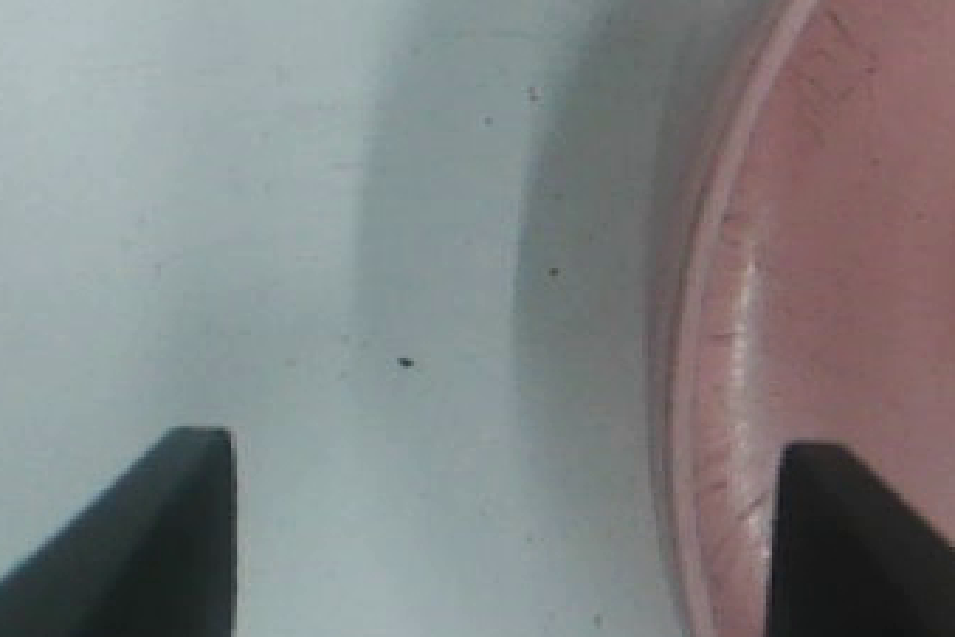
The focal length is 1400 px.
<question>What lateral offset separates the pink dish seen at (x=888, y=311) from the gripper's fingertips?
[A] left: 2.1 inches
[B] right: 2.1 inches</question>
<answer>[B] right: 2.1 inches</answer>
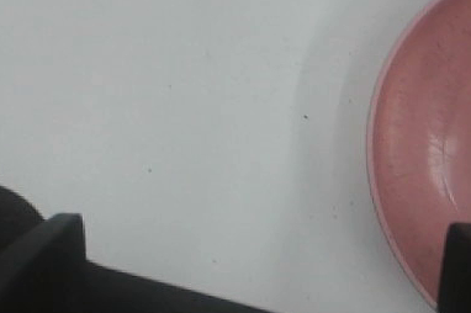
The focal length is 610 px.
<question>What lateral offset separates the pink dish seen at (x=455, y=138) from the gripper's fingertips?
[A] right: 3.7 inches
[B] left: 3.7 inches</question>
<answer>[A] right: 3.7 inches</answer>
